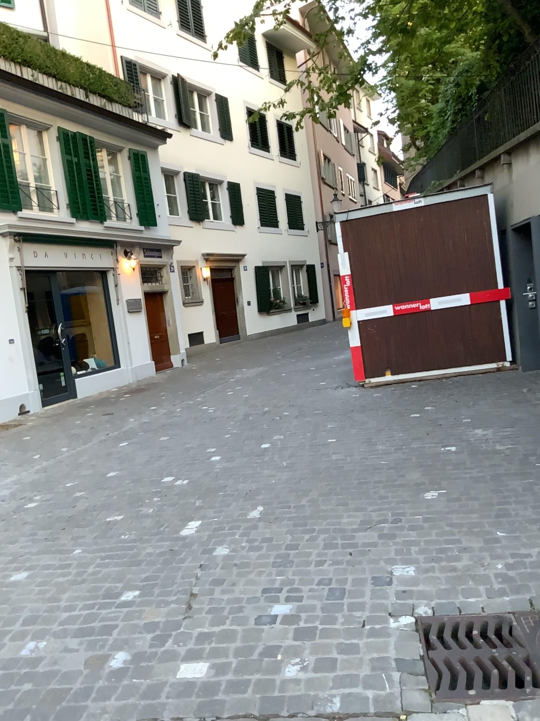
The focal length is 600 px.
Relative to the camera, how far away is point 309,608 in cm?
264

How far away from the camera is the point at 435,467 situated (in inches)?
170

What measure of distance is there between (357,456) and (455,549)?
194cm

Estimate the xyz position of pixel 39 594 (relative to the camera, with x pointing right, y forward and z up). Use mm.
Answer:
(-1203, 3143, -1266)

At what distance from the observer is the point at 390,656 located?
7.37 feet

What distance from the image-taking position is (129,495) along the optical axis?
4.70 metres

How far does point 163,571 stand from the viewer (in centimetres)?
321

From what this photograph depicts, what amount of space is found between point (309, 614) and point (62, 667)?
1.05 meters

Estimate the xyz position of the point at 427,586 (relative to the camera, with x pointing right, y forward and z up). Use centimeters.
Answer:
(72, 271, -105)

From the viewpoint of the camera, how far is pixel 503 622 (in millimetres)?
2400

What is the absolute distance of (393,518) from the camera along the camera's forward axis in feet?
11.5

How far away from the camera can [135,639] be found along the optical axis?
2.59m

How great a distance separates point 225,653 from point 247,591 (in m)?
0.49

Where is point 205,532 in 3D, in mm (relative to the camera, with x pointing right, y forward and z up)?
(-394, 3721, -1115)

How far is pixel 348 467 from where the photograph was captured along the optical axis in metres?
4.66
